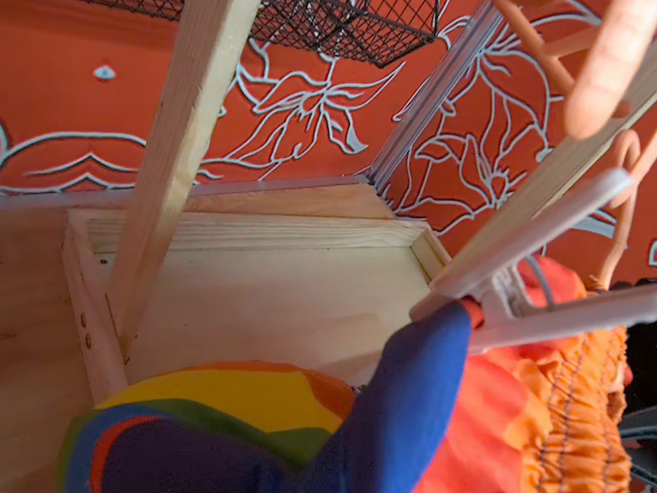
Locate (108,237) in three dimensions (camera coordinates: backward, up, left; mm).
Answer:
(-450, 7, 222)

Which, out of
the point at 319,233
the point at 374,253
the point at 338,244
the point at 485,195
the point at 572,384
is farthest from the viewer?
the point at 485,195

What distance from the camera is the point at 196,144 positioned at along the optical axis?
268mm

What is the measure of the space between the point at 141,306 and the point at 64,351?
9.7cm

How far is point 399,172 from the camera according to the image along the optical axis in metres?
0.933

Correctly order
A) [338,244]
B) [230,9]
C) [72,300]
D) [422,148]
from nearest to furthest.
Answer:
[230,9] → [72,300] → [338,244] → [422,148]

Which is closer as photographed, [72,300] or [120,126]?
[72,300]

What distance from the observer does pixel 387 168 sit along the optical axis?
93.5cm

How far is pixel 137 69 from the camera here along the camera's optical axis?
1.574 ft

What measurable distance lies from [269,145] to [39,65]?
12.97 inches

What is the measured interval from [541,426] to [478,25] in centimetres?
76.4

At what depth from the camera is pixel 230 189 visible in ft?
2.258

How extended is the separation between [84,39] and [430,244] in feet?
1.824

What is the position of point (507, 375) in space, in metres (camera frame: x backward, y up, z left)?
(-0.138, -0.038, -0.055)

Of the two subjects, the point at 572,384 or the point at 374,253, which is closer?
the point at 572,384

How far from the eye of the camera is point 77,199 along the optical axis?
0.523m

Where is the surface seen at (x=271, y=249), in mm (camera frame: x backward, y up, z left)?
(-609, -5, 78)

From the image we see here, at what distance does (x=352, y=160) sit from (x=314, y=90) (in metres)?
0.220

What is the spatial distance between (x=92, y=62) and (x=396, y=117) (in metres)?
0.552

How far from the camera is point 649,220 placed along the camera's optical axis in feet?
2.239

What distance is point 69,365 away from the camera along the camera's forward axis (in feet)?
1.261

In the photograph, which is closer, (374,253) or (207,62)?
(207,62)

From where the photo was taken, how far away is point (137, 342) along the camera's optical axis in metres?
0.428
